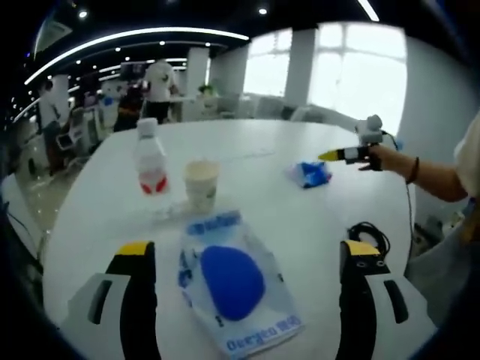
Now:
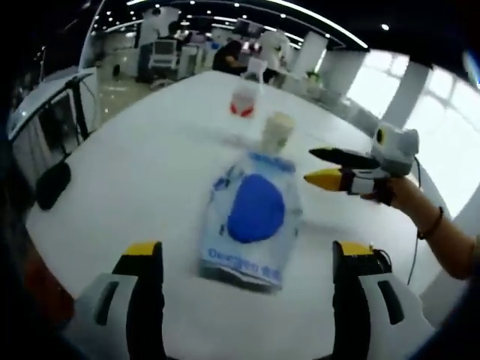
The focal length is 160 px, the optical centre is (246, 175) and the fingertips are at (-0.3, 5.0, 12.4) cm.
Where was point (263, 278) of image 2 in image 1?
[284, 333]
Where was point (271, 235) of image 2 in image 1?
[263, 294]
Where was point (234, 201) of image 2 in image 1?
[209, 288]
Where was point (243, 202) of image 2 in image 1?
[217, 282]
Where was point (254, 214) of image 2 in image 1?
[235, 288]
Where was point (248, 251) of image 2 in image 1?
[256, 321]
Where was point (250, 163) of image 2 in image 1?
[196, 239]
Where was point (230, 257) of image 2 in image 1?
[248, 339]
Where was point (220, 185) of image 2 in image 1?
[184, 280]
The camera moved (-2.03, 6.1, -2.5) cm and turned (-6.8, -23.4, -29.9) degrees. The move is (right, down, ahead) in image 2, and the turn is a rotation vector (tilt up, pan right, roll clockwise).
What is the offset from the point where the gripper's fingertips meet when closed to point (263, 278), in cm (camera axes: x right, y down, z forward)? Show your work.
Same point in image 1: (284, 333)
Lens distortion: too large to triangulate
Depth ~ 14.3 cm
Right of the camera ~ 1.8 cm
Down from the camera ~ 10.9 cm
From the fingertips = (right, down, depth) - fingertips = (1.8, 10.9, 14.3) - (-0.3, 5.0, 12.4) = (2.1, 5.9, 1.9) cm
Between the fingers? no
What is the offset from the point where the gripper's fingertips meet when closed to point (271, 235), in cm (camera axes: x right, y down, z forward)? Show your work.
Same point in image 1: (263, 294)
Lens distortion: too large to triangulate
Depth ~ 19.5 cm
Right of the camera ~ 3.3 cm
Down from the camera ~ 7.8 cm
From the fingertips = (right, down, depth) - fingertips = (3.3, 7.8, 19.5) - (-0.3, 5.0, 12.4) = (3.6, 2.8, 7.1) cm
Between the fingers? no
